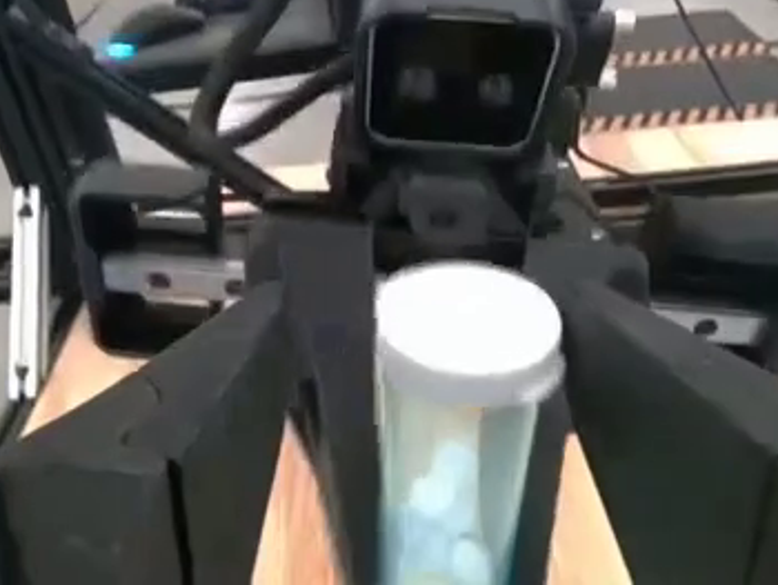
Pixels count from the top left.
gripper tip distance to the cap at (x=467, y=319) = 1cm
